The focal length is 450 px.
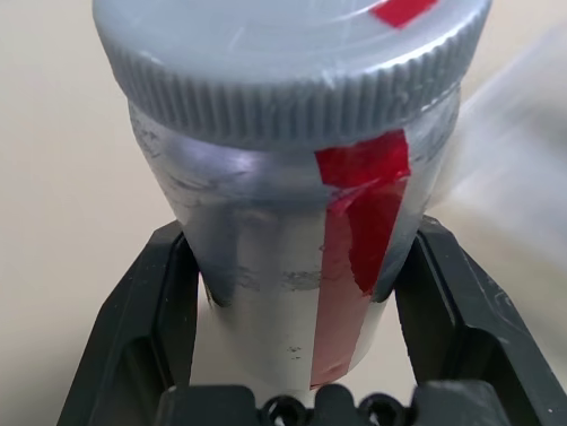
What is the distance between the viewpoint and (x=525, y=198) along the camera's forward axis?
21.6 cm

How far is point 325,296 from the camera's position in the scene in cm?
8.5

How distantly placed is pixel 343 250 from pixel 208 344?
4.70 inches

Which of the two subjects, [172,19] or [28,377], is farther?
[28,377]

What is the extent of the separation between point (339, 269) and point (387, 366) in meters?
0.111

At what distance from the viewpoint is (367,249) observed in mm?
75

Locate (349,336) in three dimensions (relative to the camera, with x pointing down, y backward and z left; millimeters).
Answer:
(29, -106, -15)

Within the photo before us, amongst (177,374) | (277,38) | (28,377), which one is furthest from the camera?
(28,377)

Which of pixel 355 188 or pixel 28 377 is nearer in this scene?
pixel 355 188

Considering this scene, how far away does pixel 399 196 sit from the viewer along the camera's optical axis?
0.066 m

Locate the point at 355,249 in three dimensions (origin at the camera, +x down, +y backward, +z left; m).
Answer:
(0.006, -0.073, -0.012)

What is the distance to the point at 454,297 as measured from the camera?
84mm

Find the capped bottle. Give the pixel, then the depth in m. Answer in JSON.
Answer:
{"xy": [295, 164], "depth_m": 0.056}

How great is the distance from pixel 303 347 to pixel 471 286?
41mm

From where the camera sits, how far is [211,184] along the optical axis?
0.062 metres

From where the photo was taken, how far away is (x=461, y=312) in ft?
0.266

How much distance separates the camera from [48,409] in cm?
15.5
